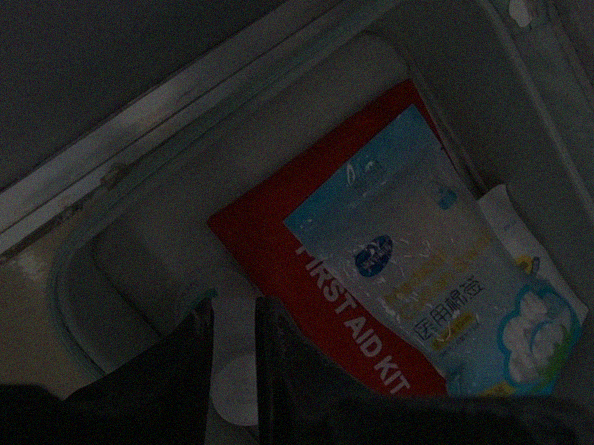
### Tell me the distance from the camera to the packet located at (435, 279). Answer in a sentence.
I'd say 24 cm.

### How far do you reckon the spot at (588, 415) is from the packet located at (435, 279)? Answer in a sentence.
They're about 21 cm apart.

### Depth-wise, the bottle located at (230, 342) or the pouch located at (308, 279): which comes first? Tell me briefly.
The bottle, it seems.

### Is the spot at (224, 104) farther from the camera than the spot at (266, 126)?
No

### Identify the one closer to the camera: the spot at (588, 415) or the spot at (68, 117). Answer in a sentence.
The spot at (588, 415) is closest.

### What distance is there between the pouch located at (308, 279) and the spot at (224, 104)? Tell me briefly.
Around 12 cm, point to point.

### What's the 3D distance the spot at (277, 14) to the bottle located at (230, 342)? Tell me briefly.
Roughly 18 cm.

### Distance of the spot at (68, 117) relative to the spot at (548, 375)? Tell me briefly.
Around 28 cm, point to point.

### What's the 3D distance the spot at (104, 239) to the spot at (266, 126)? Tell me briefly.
Around 10 cm, point to point.

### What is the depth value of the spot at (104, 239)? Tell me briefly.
Around 23 cm.

